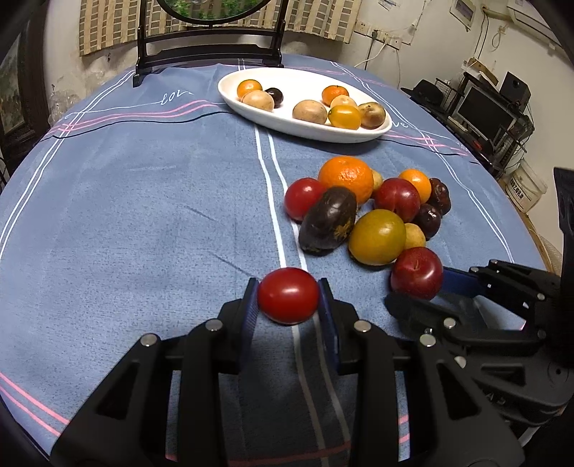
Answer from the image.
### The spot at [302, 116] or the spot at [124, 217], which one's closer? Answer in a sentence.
Of the two, the spot at [124, 217] and the spot at [302, 116], the one nearest the camera is the spot at [124, 217].

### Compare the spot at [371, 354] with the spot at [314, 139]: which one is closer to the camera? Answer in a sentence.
Comparing the spot at [371, 354] and the spot at [314, 139], the smaller distance from the camera belongs to the spot at [371, 354].

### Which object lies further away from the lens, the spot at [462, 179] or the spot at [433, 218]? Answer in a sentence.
Of the spot at [462, 179] and the spot at [433, 218], the more distant from the viewpoint is the spot at [462, 179].

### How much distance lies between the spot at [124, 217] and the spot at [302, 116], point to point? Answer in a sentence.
From the spot at [124, 217] to the spot at [302, 116] it is 20.9 centimeters.

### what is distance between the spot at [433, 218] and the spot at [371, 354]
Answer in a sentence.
The distance from the spot at [433, 218] to the spot at [371, 354] is 15.3 centimeters.

